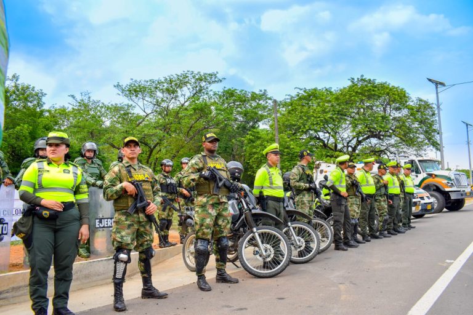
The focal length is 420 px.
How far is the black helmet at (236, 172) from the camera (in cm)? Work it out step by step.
Edge pixels: (235, 161), (235, 181)
Physical size: about 32.5 cm
Size in the image = 181 - 161 = 20 px
Depth = focal length * physical size / size in the image = 420 * 32.5 / 20 = 682.5 cm
